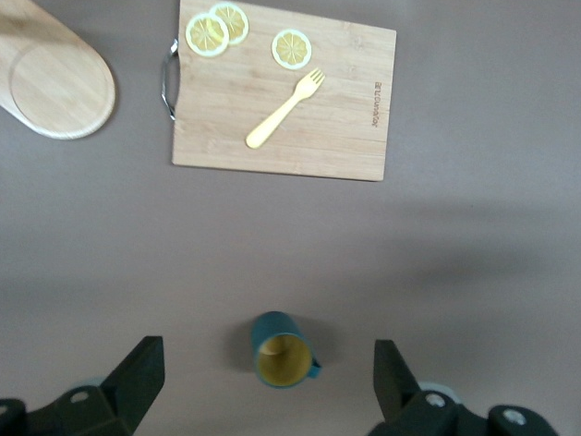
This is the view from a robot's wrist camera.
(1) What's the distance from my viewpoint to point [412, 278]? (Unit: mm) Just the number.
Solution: 626
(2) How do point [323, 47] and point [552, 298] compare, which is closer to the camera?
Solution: point [323, 47]
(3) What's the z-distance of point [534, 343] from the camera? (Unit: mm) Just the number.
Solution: 691
